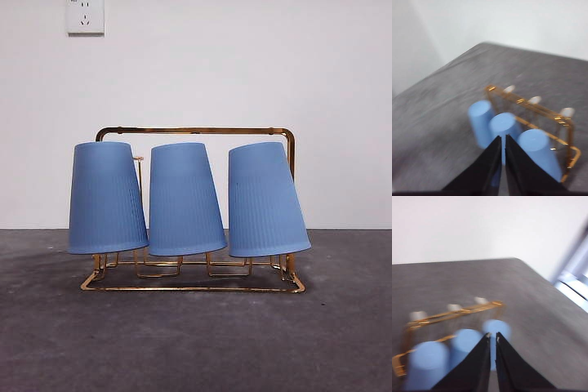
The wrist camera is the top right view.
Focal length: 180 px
> what's the forward distance to the cups located at 506,124 from the fingertips along the gripper's pointing direction
Report lengths in centimetres. Roughly is fine. Digits only.
24
